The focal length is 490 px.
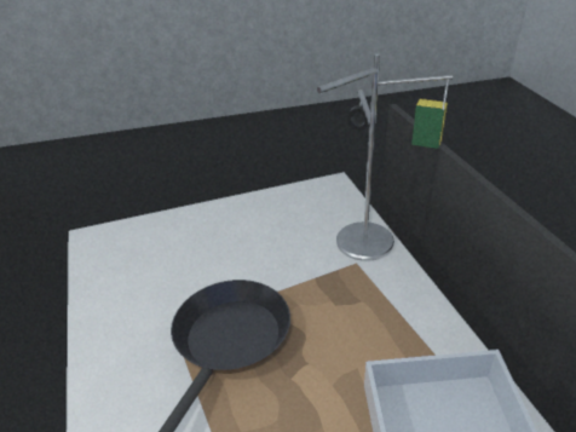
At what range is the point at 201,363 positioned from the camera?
96.5 centimetres

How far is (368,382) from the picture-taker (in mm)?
850

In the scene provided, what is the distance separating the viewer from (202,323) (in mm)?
1049

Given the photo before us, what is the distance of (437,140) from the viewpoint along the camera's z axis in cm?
101.7

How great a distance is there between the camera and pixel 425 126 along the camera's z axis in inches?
39.76

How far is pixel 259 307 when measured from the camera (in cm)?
107.6

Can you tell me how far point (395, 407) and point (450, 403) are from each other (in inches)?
4.02

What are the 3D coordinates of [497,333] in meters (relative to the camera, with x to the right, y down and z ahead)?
(0.509, 0.285, 1.155)

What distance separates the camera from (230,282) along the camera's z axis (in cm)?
109.1

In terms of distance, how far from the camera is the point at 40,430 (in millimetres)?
1838

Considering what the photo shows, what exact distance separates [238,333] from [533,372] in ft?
2.16

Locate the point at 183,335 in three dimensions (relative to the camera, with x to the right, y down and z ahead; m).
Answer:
(-0.213, 0.245, 1.008)

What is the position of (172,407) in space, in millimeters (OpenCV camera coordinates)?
(-210, 349, 896)

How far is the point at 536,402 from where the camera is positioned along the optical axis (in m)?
1.06

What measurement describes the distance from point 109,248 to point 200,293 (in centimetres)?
34.2

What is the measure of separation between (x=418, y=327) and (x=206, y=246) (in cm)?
56.4
